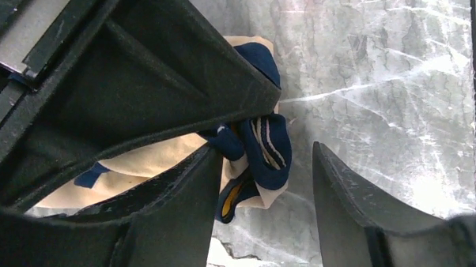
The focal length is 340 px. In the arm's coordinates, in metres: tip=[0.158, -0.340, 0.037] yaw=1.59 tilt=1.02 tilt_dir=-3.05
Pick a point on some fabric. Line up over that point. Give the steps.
Fabric: pixel (252, 142)
Spot straight below the gripper: (267, 149)
Gap right in the picture ~ -0.006 m
Gap up in the picture ~ 0.003 m
Picture right, in the arm's axes = (cos(yaw), sin(yaw)) = (cos(1.59), sin(1.59)) = (-0.019, 1.000)
Picture up, in the arm's axes = (-sin(yaw), cos(yaw)) = (-1.000, -0.019)
Move = gap right * picture right + gap up * picture up = -0.006 * (-0.019, 1.000) + 0.003 * (-1.000, -0.019) = (-0.003, -0.006) m
New position = tip + move = (0.158, -0.340) + (-0.003, -0.006) = (0.155, -0.346) m
Distance to move = sqrt((-0.003)**2 + (-0.006)**2) = 0.007 m
Already lined up (within 0.02 m)? 0.007 < 0.02, so yes
